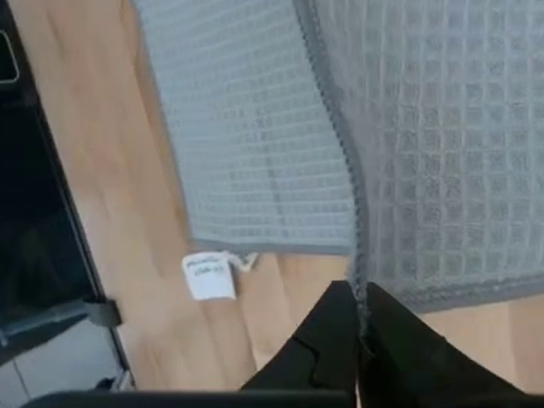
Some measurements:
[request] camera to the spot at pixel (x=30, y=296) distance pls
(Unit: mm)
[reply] Depth: 1134 millimeters.
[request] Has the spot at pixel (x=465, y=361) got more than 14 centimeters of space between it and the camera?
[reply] no
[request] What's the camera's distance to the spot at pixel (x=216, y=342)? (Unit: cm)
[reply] About 36.9 centimeters from the camera.
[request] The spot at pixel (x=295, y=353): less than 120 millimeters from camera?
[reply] yes
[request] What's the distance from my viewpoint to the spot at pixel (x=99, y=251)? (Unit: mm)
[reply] About 450 millimeters from the camera.
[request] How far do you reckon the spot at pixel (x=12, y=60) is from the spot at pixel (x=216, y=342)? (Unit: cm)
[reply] ~30.2 centimeters
